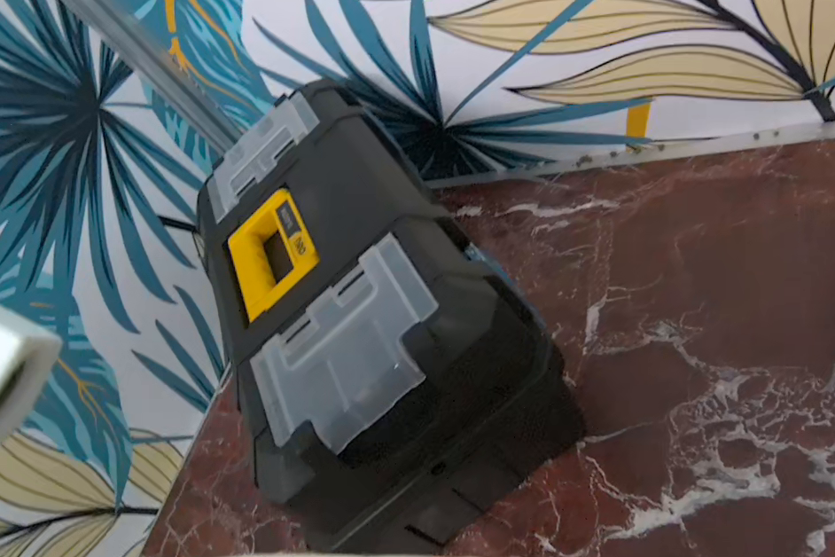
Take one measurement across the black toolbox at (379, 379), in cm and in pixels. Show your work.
Physical span ≈ 39.7 cm
Edges: (211, 177), (486, 508)
Span in the image = √((486 − 211)² + (508 − 177)²) = 430 px
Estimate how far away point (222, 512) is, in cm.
65.3
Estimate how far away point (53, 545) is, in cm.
69.1
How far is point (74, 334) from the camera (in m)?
0.690
